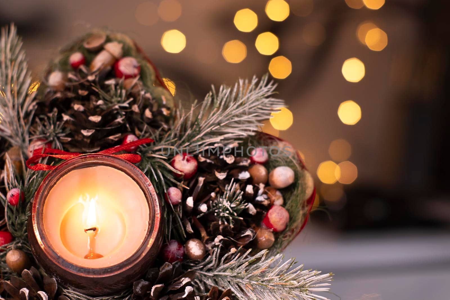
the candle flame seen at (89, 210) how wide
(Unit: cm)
About 0.7 cm

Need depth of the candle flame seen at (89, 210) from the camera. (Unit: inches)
About 10.0 in

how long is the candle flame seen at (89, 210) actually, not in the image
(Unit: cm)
About 1.8 cm

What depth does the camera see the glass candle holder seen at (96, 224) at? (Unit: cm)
About 25.5 cm

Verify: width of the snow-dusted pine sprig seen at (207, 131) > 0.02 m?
Yes

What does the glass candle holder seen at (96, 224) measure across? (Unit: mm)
About 73 mm

